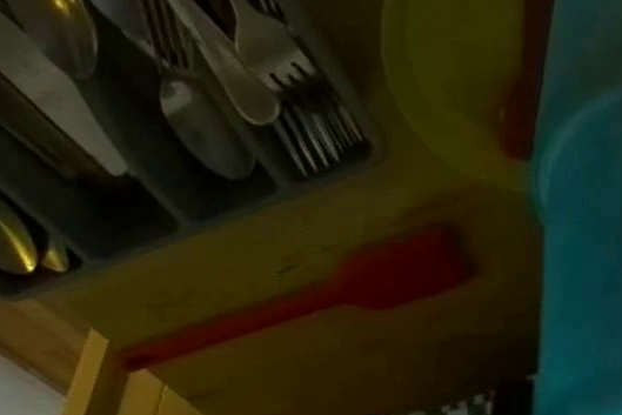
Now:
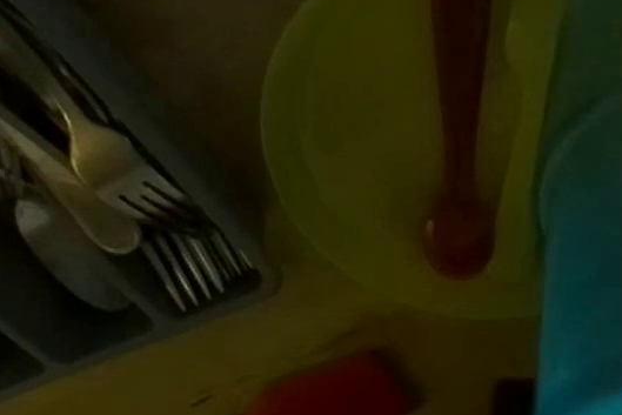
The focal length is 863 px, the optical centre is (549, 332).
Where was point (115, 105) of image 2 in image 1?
out of view
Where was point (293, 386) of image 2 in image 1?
[370, 255]
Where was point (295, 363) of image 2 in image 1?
[374, 235]
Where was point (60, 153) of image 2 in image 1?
[226, 37]
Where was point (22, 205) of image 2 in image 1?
[174, 85]
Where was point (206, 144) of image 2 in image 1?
[326, 35]
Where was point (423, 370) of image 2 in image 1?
[481, 243]
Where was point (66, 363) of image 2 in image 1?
[199, 223]
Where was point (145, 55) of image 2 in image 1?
out of view
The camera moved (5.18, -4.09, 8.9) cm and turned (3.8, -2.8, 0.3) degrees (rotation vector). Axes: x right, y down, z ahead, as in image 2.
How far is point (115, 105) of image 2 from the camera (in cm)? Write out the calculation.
In image 1: out of view, so can't triangulate
Depth by eye ≈ 30.3 cm
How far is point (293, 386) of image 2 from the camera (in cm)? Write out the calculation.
In image 1: (370, 255)
Lens distortion: small
Without the rotation = (370, 255) rotated by (-3.8, 2.8, -0.3) degrees = (414, 314)
Disparity in x = 414 − 293 = 121 px
Pixels from centre = 414 − 549 = -135 px
Depth = (focal length × move right − pixels from centre × move ahead) / disparity = (863 × 5.18 − (-135) × 8.9) / 121 = (4470.34 − (-1201.5)) / 121 = 5671.84 / 121 = 46.9 cm
